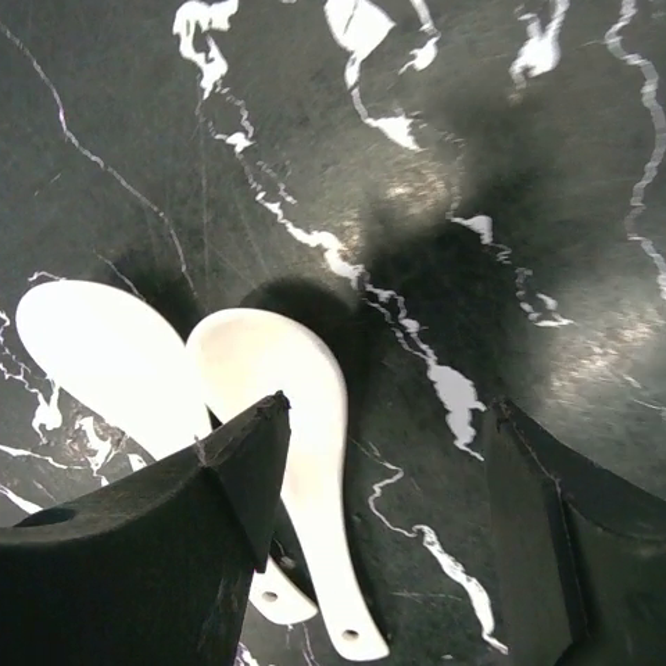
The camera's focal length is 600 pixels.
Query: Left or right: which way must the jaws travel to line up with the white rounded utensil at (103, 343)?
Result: That's left.
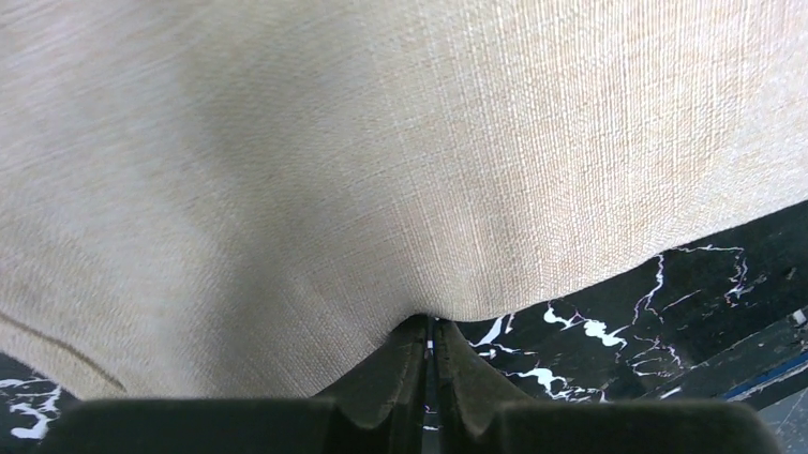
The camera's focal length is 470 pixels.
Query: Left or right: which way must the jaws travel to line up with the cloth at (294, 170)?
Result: That's left.
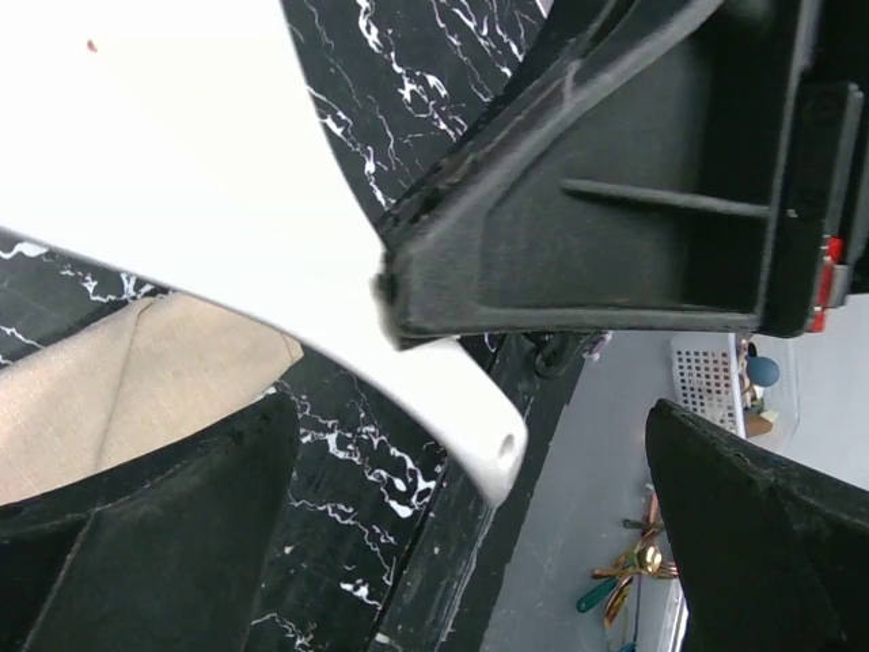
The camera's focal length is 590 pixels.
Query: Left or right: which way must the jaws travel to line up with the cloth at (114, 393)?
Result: That's left.
